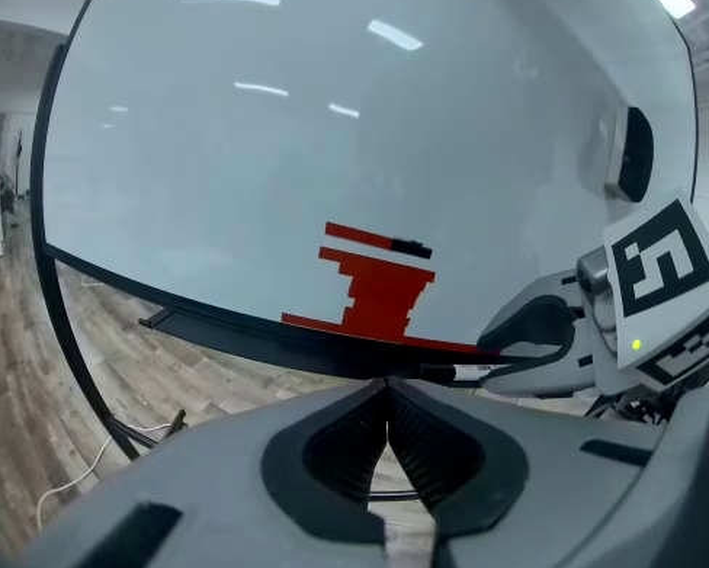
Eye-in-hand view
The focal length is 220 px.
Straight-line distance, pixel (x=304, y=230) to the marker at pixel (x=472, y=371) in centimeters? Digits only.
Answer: 21.1
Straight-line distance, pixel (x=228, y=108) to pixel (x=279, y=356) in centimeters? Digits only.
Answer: 21.9
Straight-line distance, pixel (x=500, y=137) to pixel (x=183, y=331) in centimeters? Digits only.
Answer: 33.5
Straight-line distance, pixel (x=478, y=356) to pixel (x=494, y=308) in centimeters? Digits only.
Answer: 6.4
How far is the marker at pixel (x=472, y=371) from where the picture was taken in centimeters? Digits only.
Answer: 19.8
